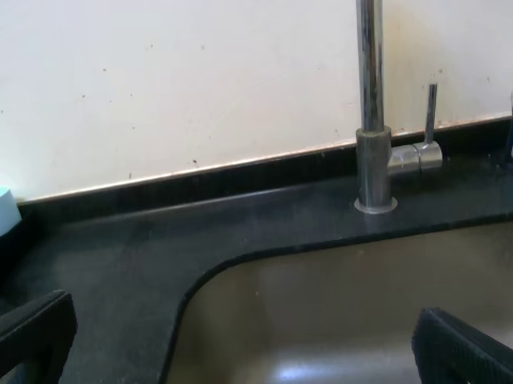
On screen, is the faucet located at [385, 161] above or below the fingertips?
Above
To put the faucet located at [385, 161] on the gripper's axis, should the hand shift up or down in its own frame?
Down
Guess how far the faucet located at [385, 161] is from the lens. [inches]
15.1 in
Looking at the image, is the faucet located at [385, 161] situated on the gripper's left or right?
Right
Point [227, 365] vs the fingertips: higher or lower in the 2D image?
Lower
